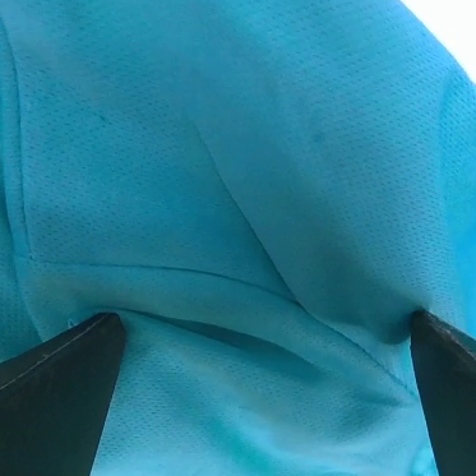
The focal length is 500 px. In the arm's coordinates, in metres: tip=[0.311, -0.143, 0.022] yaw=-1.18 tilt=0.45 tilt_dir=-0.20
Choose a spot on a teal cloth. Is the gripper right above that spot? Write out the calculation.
Teal cloth: pixel (197, 133)
Spot straight below the gripper: (264, 322)
Error right in the picture ~ -0.015 m
Error up in the picture ~ 0.056 m
Picture right, in the arm's axes = (cos(yaw), sin(yaw)) = (cos(-1.18), sin(-1.18)) = (0.381, -0.925)
Picture up, in the arm's axes = (-sin(yaw), cos(yaw)) = (0.925, 0.381)
Move = error right * picture right + error up * picture up = -0.015 * (0.381, -0.925) + 0.056 * (0.925, 0.381) = (0.046, 0.035) m
Goal = tip + move = (0.311, -0.143) + (0.046, 0.035) = (0.357, -0.108) m
Distance to move = sqrt(0.046**2 + 0.035**2) = 0.058 m
Lined up (within 0.02 m)? 0.058 >= 0.02, so no
